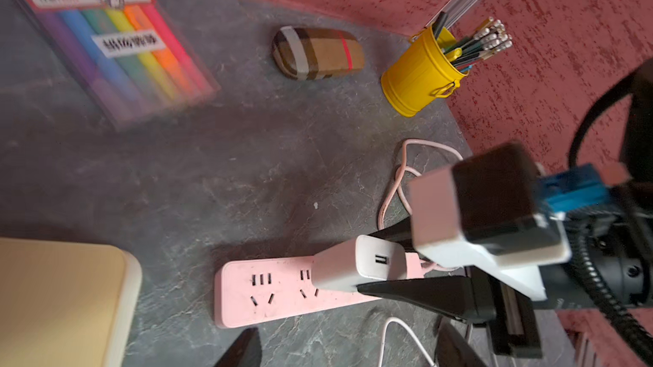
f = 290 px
> Should the gripper translate right or left in the image frame to decrease separation from the plaid case at pixel (313, 53)?
left
> Okay, so there's the plaid case at pixel (313, 53). Is the white charging adapter farther from the camera than that, or closer?
closer
> Using the white charging adapter as the origin, is the plaid case at pixel (313, 53) up or down along the image's vertical axis?
up
> Which way, left or right, should the white charging adapter be dragged across the image to reach the pink power strip?
left
> If the pink power strip stays put, does the plaid case at pixel (313, 53) need a nudge closer to the camera or farther from the camera to meet it?
closer
> relative to the pink power strip, is the plaid case at pixel (313, 53) down or up in the photo
up
